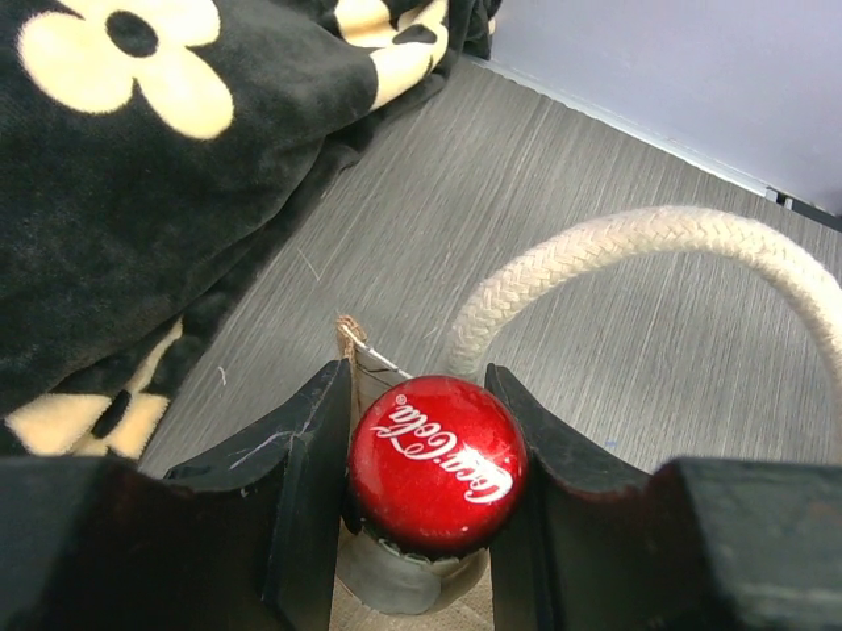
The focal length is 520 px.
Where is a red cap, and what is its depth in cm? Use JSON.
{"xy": [440, 459], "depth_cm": 8.2}
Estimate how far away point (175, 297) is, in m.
0.280
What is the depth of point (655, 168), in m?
0.420
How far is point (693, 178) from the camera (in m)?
0.422
